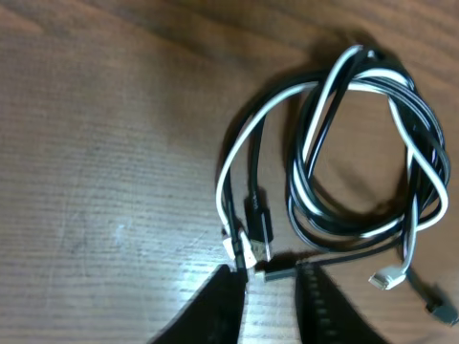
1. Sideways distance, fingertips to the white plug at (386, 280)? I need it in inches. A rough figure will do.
3 right
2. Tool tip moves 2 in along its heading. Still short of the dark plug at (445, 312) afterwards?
Yes
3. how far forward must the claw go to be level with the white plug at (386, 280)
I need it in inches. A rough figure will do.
4
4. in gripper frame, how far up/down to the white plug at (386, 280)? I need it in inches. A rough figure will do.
4 down
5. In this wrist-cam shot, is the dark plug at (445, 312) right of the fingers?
Yes
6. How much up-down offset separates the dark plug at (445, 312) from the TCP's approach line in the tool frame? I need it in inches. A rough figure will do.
5 down
